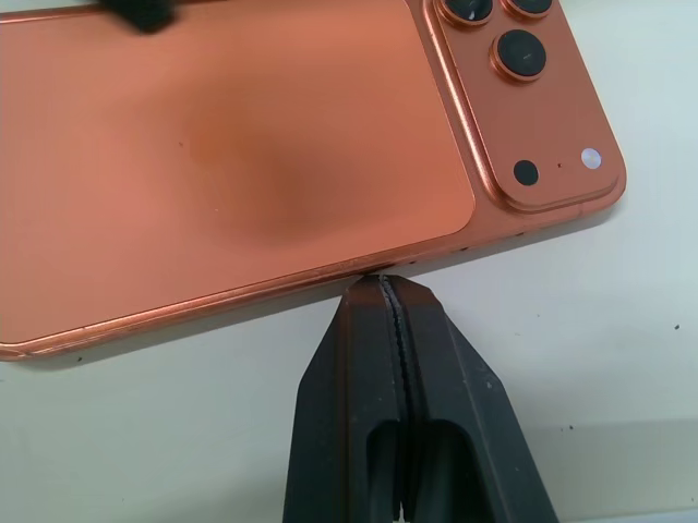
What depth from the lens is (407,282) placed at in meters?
0.09

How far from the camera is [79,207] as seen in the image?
0.283 feet

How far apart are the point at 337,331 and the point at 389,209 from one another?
3.5 centimetres

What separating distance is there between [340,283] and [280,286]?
0.045 feet

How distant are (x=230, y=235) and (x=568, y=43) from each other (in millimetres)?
105

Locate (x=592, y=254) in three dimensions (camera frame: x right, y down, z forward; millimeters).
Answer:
(69, -2, 117)

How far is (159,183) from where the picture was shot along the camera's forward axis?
8.9 cm

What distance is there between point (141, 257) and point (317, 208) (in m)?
0.04

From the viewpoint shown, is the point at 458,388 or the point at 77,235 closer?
the point at 458,388

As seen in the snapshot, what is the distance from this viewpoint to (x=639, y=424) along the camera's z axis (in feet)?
0.34

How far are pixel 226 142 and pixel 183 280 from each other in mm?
31

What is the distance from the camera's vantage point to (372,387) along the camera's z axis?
6.1 cm

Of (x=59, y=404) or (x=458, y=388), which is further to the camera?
(x=59, y=404)

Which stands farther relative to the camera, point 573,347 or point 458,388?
point 573,347

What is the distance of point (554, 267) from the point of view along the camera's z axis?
0.376 feet

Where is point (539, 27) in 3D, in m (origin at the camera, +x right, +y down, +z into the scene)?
(0.054, -0.064, 0.116)

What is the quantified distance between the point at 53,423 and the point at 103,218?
0.04 m

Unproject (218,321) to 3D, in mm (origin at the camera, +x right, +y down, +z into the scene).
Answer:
(-26, 13, 90)

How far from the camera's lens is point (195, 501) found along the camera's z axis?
87mm

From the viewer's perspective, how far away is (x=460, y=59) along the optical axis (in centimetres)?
10.8

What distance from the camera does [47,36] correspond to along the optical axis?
0.09 meters
